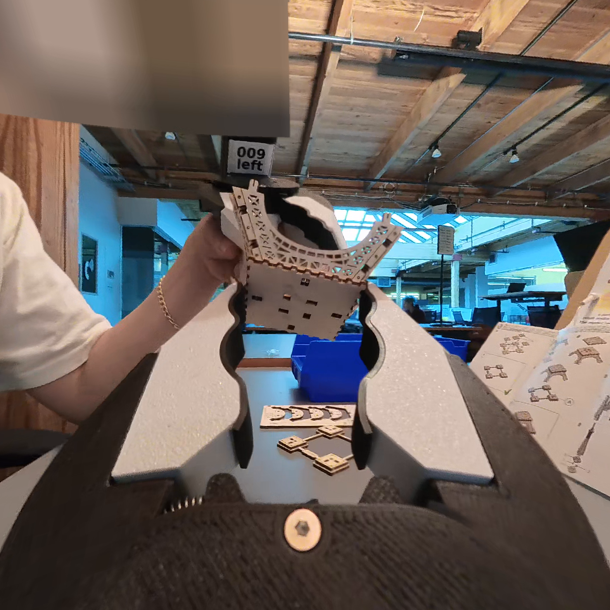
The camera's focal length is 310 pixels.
The surface at [427, 104] to the arch sheet at [306, 415], how far (cm)? -> 416.5 centimetres
Check whether the arch sheet at [306, 415] lies at a greater depth than the surface at [427, 104]. -> no
How far back from the lens is the surface at [73, 381] (cm)? -> 34.1 centimetres
Looking at this photo, what's the depth of the surface at [191, 291] (cm)? -> 31.2 centimetres
farther from camera: the surface at [60, 190] or the surface at [498, 29]? -> the surface at [498, 29]
I want to know how far the surface at [498, 29] is from the surface at [99, 373]. In cm, please. -> 359.6 centimetres
